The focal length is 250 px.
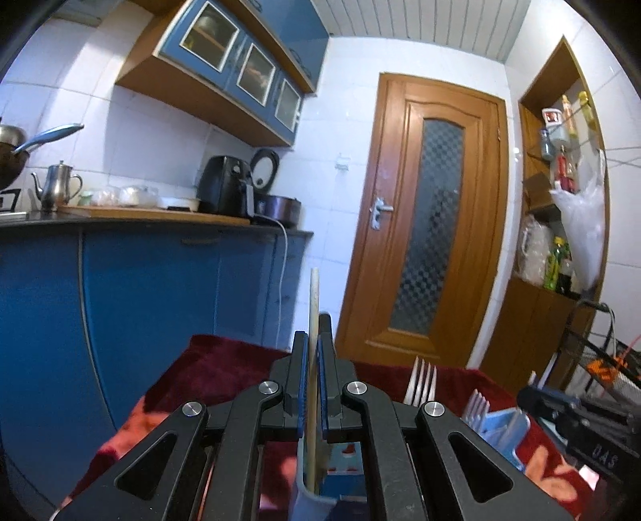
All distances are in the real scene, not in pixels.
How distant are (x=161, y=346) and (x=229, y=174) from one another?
0.747 meters

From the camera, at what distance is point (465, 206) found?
3.822 feet

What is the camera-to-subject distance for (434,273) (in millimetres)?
1275

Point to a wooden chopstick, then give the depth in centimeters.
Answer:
(313, 321), 12.8 centimeters

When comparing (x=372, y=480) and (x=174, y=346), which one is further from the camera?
(x=174, y=346)

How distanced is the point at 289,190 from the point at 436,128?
99.5 cm

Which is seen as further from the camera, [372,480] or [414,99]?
[414,99]

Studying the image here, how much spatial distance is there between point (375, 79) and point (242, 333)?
1.681 meters

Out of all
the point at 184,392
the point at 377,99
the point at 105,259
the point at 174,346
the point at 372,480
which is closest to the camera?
the point at 372,480

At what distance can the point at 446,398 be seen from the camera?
1.066 ft

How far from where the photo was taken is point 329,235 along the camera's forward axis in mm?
1446

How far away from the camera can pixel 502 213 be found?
109.1 centimetres

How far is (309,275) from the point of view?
149.9 cm

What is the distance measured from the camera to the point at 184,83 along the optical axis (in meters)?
0.633

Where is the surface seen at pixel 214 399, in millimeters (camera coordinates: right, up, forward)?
(-123, -153, 259)

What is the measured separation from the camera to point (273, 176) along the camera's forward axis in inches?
57.77

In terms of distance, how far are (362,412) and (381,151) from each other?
57.26 inches

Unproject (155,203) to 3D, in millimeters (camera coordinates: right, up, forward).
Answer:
(-585, 258, 745)
